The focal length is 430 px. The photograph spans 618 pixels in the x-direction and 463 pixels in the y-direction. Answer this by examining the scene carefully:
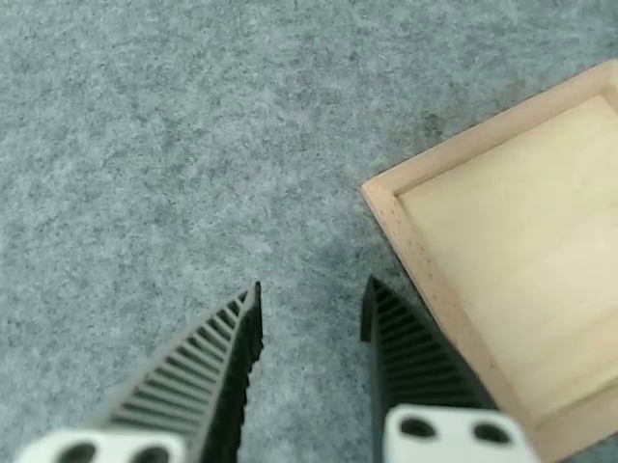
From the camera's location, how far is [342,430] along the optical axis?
0.163m

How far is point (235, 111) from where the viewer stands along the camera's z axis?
8.15 inches

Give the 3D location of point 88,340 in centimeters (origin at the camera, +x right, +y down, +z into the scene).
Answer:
(-9.2, 4.5, 18.5)

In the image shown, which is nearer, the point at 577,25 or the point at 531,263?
the point at 531,263

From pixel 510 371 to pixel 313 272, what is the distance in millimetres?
83

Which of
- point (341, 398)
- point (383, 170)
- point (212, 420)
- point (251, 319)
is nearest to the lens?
point (212, 420)

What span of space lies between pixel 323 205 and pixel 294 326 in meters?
0.053

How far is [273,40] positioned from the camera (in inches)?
8.52

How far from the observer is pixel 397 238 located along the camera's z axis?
0.176m

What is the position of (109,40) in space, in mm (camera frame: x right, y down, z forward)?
(-103, -100, 228)

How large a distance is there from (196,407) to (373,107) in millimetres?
156

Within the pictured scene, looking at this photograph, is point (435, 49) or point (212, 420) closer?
point (212, 420)

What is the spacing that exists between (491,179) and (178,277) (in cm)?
13.8

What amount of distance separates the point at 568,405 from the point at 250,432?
116 mm

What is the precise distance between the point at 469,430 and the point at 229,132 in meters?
0.167

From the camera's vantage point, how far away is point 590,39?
19.6cm

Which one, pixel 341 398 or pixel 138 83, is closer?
pixel 341 398

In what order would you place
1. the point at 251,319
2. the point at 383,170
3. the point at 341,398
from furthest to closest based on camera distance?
the point at 383,170 > the point at 341,398 > the point at 251,319

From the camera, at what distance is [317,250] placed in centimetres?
18.4

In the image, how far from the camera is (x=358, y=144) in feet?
0.639

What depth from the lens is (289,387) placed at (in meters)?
0.170

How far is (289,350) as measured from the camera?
0.570ft

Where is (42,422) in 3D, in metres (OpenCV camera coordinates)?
(-0.108, 0.077, 0.177)
